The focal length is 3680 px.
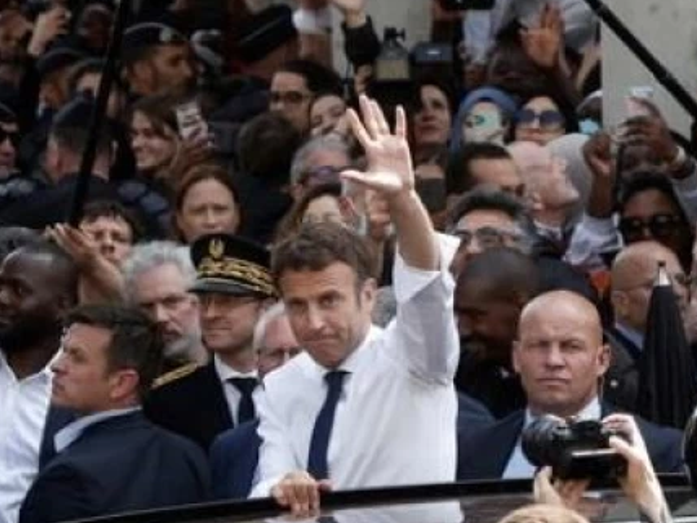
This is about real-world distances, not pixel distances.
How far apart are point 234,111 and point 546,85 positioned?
134 cm

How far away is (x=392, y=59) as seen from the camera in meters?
13.8

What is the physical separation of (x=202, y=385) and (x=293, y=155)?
9.32 feet

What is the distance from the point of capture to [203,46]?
16331 millimetres

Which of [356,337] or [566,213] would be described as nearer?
[356,337]

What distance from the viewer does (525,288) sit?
30.9 ft

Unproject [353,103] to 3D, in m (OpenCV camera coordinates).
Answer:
(0.02, -0.56, 13.13)

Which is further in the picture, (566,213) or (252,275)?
(566,213)

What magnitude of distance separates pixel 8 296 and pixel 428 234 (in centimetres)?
187

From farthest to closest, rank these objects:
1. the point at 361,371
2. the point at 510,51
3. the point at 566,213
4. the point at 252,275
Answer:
the point at 510,51 → the point at 566,213 → the point at 252,275 → the point at 361,371

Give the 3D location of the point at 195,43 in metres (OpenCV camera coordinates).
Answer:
(-0.67, -0.97, 16.28)

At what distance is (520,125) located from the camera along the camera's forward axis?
42.7 ft

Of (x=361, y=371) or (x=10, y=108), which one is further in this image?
(x=10, y=108)

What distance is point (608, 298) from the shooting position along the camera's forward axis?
425 inches

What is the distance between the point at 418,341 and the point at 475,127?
5.08 metres

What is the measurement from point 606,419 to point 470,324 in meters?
3.37

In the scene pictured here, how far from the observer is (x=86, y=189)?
438 inches

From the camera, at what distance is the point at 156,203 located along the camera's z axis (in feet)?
40.8

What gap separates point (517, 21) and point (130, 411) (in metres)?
6.31

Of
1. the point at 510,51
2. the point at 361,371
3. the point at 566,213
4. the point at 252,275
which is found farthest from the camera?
the point at 510,51

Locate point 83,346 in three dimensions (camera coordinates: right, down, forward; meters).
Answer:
(-0.63, 0.20, 8.69)

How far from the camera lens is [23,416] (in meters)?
9.47

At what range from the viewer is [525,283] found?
940 centimetres
